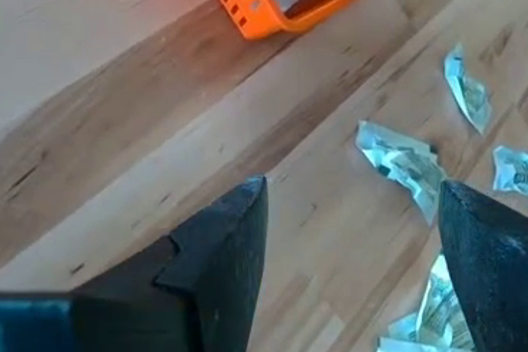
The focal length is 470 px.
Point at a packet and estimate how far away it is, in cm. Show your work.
Location: (522, 171)
Edges: (517, 192), (527, 154)
Size in pixels = √((527 − 517)² + (192 − 154)²) = 39 px
Real size ≈ 3.0 cm
Distance = focal length × real size / size in pixels = 470 × 3.0 / 39 = 36.2 cm
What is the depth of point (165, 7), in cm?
22.9
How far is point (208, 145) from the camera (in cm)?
22.6
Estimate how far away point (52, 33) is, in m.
0.20
